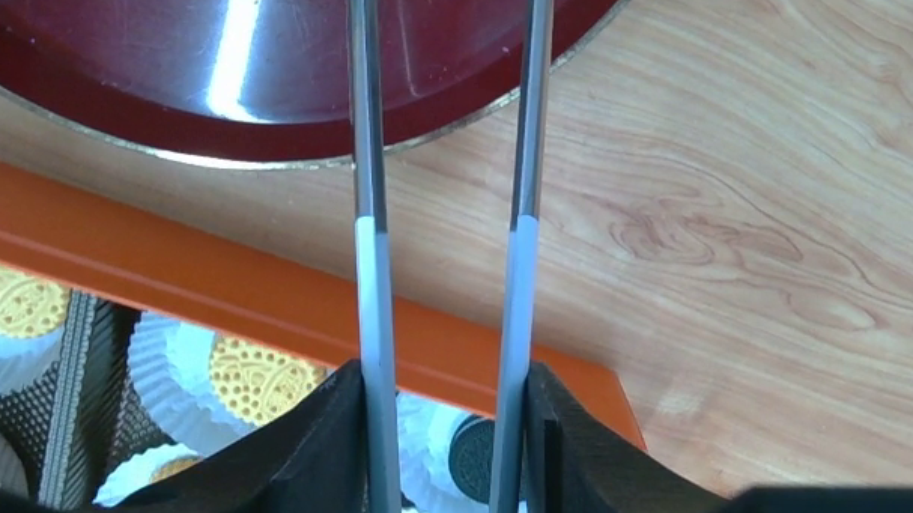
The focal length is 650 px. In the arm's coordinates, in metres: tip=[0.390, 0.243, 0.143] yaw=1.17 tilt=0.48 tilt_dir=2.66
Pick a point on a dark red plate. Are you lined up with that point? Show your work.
Dark red plate: pixel (163, 33)
Going straight down, the gripper lands at: (448, 228)
Gap right in the image ~ -0.096 m
Gap up in the image ~ 0.072 m
Image right, in the arm's axes = (cos(yaw), sin(yaw)) = (cos(1.17), sin(1.17)) = (0.390, 0.921)
Image up, in the arm's axes = (-sin(yaw), cos(yaw)) = (-0.921, 0.390)
Move = gap right * image right + gap up * image up = -0.096 * (0.390, 0.921) + 0.072 * (-0.921, 0.390) = (-0.104, -0.060) m
Goal = tip + move = (0.390, 0.243) + (-0.104, -0.060) = (0.286, 0.183) m
Length of the move = sqrt((-0.104)**2 + (-0.060)**2) = 0.120 m
Lined up (within 0.02 m)? 0.120 >= 0.02, so no
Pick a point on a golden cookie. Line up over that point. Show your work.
Golden cookie: pixel (12, 301)
Going straight down, the gripper lands at: (448, 228)
Gap right in the image ~ -0.167 m
Gap up in the image ~ -0.022 m
Image right, in the arm's axes = (cos(yaw), sin(yaw)) = (cos(1.17), sin(1.17)) = (0.390, 0.921)
Image up, in the arm's axes = (-sin(yaw), cos(yaw)) = (-0.921, 0.390)
Move = gap right * image right + gap up * image up = -0.167 * (0.390, 0.921) + (-0.022) * (-0.921, 0.390) = (-0.045, -0.162) m
Goal = tip + move = (0.390, 0.243) + (-0.045, -0.162) = (0.345, 0.081) m
Length of the move = sqrt((-0.045)**2 + (-0.162)**2) = 0.168 m
Lined up before the move (within 0.02 m)? 0.168 >= 0.02, so no
